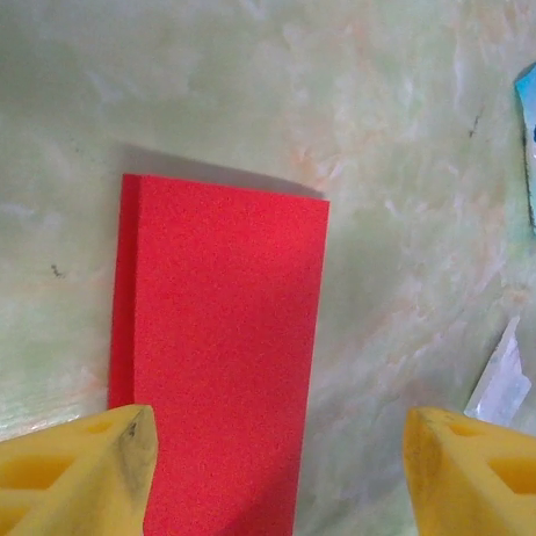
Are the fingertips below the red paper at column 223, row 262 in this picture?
yes
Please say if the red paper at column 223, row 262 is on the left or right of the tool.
left
